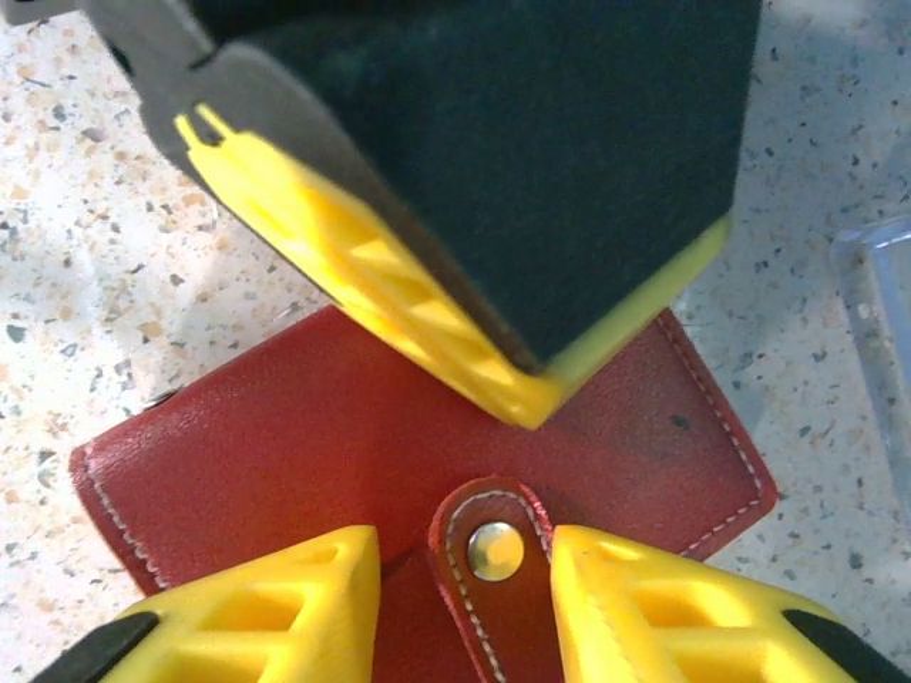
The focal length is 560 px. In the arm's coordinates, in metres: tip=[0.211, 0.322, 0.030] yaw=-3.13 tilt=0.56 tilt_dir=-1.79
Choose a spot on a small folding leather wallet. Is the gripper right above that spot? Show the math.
Small folding leather wallet: at (357, 429)
Where the gripper would land: (463, 549)
Gap right in the image ≈ -0.018 m
Gap up in the image ≈ 0.021 m
Image right, in the arm's axes = (cos(yaw), sin(yaw)) = (cos(-3.13), sin(-3.13)) = (-1.000, -0.012)
Image up, in the arm's axes = (-sin(yaw), cos(yaw)) = (0.012, -1.000)
Move = gap right * image right + gap up * image up = -0.018 * (-1.000, -0.012) + 0.021 * (0.012, -1.000) = (0.018, -0.021) m
Goal = tip + move = (0.211, 0.322) + (0.018, -0.021) = (0.229, 0.301) m
Length of the move = sqrt(0.018^2 + (-0.021)^2) = 0.028 m
Lined up (within 0.02 m)? 0.028 >= 0.02, so no
